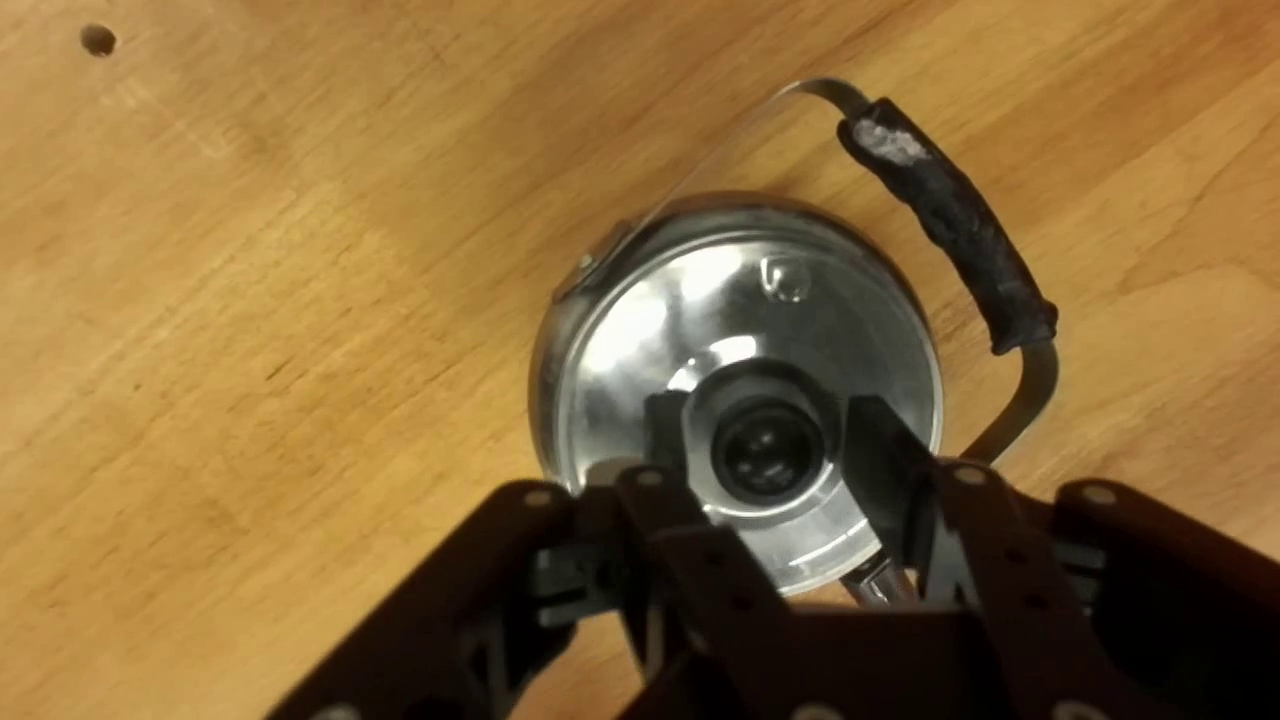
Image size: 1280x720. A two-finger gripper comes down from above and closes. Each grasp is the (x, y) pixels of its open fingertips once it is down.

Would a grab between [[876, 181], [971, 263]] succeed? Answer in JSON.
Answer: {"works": false, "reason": "too_narrow"}

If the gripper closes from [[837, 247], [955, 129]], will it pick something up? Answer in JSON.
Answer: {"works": true}

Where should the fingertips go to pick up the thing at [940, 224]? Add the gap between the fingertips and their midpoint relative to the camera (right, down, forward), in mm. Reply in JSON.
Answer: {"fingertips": [[870, 265], [979, 180]], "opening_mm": 37, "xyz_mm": [80, -40, 209]}

